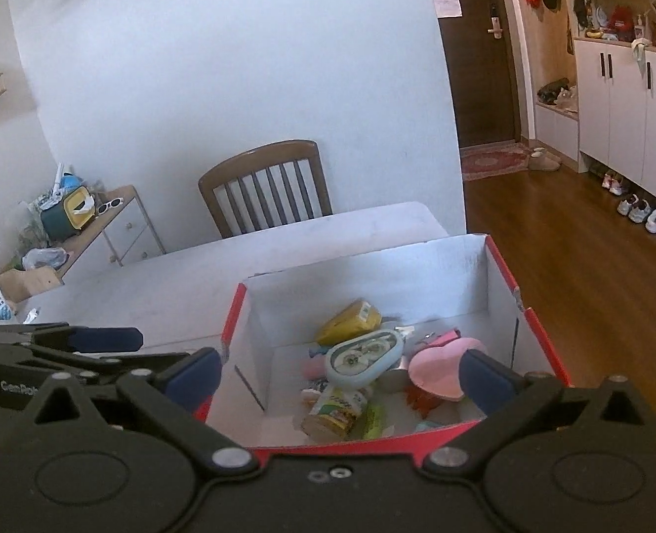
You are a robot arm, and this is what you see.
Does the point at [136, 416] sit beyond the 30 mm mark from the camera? yes
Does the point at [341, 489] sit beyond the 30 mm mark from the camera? yes
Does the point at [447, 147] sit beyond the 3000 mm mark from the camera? no
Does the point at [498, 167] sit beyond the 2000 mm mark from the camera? yes
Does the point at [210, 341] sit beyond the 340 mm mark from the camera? yes
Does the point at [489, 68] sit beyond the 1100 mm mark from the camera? yes
